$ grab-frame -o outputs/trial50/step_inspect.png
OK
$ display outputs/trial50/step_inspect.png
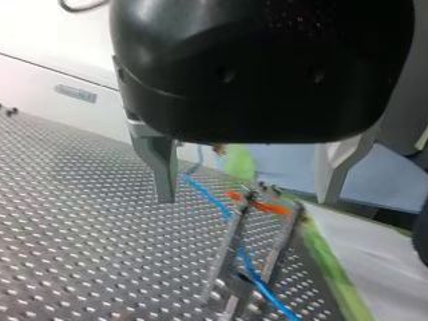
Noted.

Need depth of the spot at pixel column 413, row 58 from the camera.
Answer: 130.1 centimeters
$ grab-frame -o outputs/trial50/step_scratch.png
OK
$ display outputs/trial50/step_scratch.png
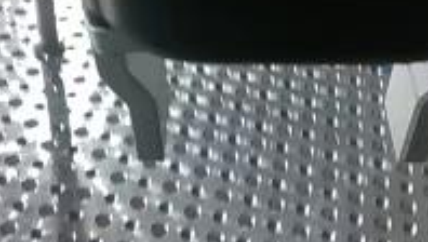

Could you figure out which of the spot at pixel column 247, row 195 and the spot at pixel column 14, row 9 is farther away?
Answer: the spot at pixel column 14, row 9
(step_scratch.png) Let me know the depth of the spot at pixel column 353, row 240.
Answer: 33.7 centimeters
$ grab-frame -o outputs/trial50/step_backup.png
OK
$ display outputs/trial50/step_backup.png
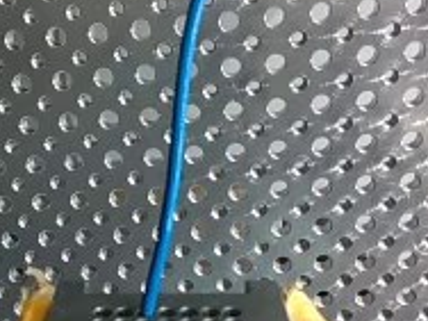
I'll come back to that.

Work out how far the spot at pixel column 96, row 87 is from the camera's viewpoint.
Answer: 32.5 centimeters
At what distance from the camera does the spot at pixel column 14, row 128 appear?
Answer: 33.1 centimeters
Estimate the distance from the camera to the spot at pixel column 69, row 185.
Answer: 33.8 centimeters
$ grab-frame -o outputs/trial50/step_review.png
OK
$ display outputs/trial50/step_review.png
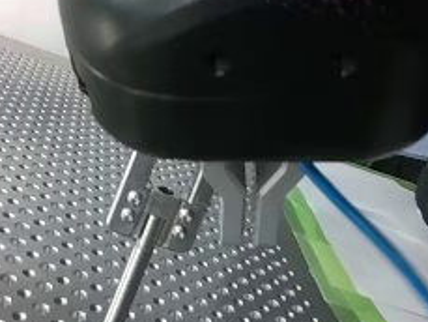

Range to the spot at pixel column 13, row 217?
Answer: 37.3 centimeters
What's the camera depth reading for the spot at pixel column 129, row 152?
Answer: 56.4 centimeters
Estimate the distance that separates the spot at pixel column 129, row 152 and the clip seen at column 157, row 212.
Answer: 37.4 centimeters
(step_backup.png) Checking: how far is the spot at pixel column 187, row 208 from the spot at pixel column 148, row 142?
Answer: 3.8 centimeters
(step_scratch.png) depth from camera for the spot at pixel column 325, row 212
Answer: 34.7 centimeters
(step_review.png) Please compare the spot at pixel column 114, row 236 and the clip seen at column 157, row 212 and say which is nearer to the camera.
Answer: the clip seen at column 157, row 212
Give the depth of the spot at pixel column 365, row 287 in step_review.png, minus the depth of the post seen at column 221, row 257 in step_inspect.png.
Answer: 29.9 centimeters
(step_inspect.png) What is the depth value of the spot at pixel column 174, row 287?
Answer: 38.6 centimeters
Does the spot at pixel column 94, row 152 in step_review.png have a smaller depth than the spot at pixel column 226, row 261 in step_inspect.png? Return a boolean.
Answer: false
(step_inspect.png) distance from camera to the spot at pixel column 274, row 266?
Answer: 19.3 centimeters
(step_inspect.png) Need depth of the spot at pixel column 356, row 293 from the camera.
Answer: 50.0 centimeters
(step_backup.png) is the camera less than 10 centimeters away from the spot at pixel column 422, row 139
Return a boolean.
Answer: false
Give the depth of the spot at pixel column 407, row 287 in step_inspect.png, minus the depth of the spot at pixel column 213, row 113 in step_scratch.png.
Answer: 20.8 centimeters
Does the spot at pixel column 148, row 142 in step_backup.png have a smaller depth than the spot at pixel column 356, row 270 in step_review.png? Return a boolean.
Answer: true
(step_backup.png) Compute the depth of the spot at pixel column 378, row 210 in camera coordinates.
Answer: 33.7 centimeters
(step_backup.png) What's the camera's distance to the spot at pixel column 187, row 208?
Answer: 34.0 centimeters
